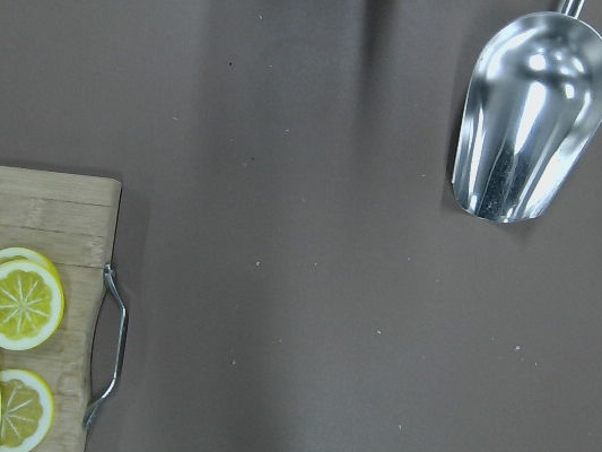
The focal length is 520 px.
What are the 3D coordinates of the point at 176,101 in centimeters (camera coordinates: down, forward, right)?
(-9.6, 40.1, -9.6)

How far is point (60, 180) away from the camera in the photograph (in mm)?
381

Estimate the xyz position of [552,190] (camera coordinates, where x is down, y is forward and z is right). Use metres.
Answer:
(-0.026, 0.373, 0.182)

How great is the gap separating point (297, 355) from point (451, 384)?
0.115 m

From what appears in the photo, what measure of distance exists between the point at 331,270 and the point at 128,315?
0.154 meters

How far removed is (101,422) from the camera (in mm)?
388

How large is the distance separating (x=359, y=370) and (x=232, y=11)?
0.291m

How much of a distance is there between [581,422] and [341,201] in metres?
0.239

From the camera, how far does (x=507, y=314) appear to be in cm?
38.9

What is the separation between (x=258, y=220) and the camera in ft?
1.297

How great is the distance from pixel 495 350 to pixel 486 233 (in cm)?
8.7

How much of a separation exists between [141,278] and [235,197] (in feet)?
0.302

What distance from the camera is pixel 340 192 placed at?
0.396 meters

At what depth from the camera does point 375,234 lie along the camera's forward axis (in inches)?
15.50

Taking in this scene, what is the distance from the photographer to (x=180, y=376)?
0.389 meters

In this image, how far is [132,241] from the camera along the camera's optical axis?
1.295ft

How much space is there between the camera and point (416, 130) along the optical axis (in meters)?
0.398

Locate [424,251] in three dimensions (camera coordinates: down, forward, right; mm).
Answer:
(19, 393, 93)
